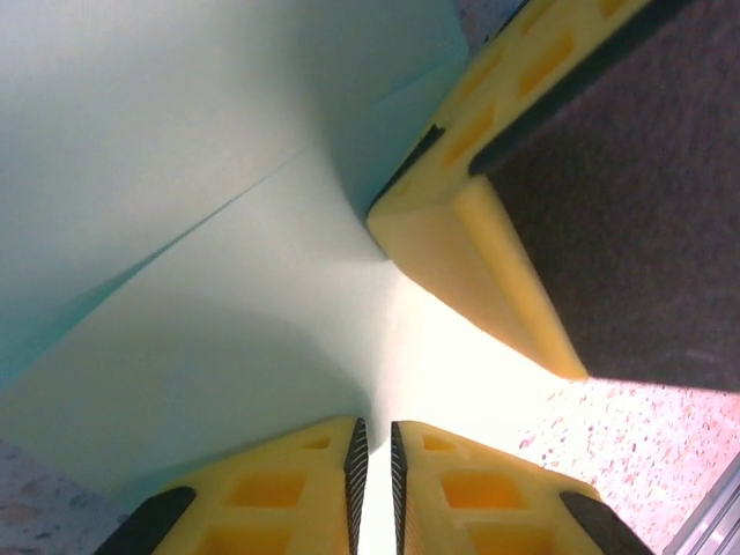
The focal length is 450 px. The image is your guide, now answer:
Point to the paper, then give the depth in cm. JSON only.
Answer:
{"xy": [231, 231], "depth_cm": 7.1}

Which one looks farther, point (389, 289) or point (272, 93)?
point (389, 289)

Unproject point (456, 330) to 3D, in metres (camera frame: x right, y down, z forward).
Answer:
(0.019, 0.012, 0.102)

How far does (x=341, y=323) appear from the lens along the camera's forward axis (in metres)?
0.09

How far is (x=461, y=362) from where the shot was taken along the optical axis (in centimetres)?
10.5

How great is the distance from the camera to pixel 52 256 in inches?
2.35

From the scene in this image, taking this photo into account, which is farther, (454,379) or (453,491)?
(454,379)

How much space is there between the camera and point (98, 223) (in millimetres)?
62

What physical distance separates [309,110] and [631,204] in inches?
2.01

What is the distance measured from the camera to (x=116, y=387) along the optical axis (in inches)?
2.66

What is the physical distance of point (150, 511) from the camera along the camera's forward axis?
57 millimetres

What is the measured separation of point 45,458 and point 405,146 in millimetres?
77

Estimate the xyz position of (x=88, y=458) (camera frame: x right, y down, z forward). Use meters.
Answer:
(-0.043, 0.028, 0.068)

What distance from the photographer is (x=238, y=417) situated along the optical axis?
79mm

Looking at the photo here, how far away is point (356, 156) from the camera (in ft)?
0.26

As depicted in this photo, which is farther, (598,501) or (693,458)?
(693,458)

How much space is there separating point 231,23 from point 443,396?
0.08 meters

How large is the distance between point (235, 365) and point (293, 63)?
0.05m
